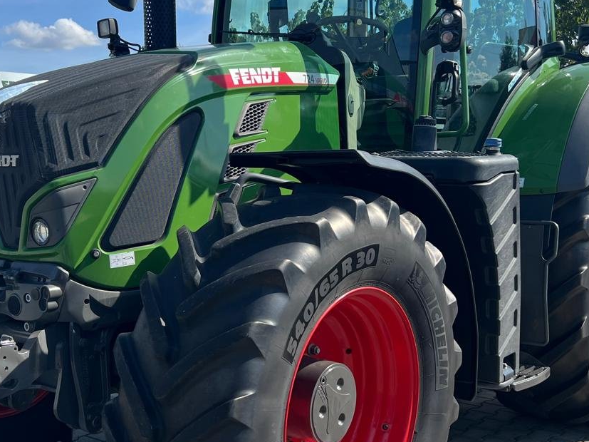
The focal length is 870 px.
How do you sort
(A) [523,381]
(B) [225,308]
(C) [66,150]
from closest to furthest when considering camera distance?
(B) [225,308]
(C) [66,150]
(A) [523,381]

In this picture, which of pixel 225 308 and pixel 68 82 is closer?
pixel 225 308

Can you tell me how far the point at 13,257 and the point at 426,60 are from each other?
6.88 ft

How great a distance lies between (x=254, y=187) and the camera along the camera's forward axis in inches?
134

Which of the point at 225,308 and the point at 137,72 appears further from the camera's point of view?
the point at 137,72

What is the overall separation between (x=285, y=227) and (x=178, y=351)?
51 centimetres

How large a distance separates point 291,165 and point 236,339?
0.94 meters

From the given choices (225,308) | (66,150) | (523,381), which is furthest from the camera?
(523,381)

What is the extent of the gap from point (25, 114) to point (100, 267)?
59cm

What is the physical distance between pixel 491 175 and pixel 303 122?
2.67 ft

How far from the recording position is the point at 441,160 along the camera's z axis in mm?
3591

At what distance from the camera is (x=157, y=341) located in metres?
2.44

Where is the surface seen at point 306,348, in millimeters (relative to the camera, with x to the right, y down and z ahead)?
(39, 427, 2923)

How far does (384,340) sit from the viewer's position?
125 inches

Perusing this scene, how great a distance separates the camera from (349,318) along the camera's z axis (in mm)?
3148

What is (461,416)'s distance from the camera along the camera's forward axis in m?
5.00

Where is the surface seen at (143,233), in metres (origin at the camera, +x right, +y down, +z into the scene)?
(-0.53, 0.04, 3.01)

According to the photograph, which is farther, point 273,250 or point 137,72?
point 137,72

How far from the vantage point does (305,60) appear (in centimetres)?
362

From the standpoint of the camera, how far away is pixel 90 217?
2882 millimetres

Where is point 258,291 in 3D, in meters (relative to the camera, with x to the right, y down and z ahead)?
(-0.10, 0.20, 2.47)

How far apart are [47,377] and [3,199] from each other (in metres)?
0.65

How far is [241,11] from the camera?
4.45 meters
